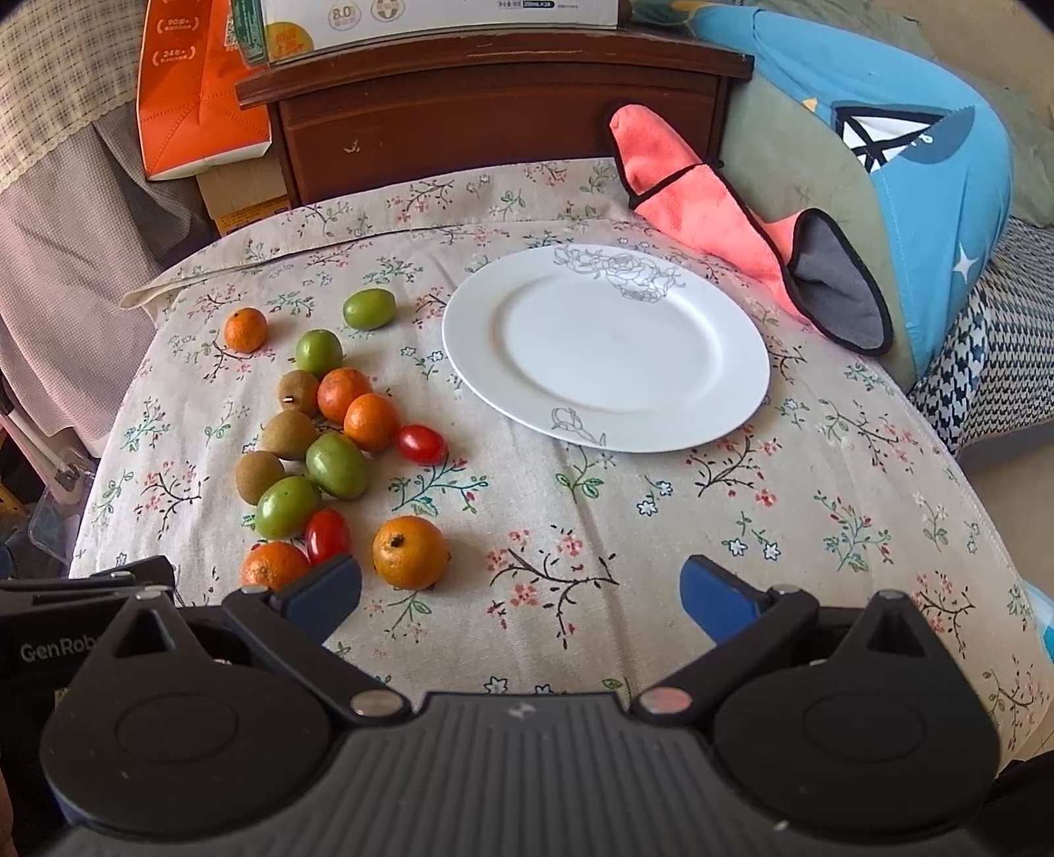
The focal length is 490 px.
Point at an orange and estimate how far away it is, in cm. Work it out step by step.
Position in the image: (409, 552)
Edge pixels: (373, 539), (445, 568)
Size in the image = sqrt((445 - 373)**2 + (568 - 539)**2) = 78 px
Real size ~ 3.3 cm
Distance = focal length * real size / size in the image = 490 * 3.3 / 78 = 20.7 cm
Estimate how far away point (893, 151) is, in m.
0.237
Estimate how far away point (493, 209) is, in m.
0.433
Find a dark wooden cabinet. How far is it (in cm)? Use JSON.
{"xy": [494, 111], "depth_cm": 39.1}
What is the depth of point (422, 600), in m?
0.207
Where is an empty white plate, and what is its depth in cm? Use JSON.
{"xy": [606, 346], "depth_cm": 30.6}
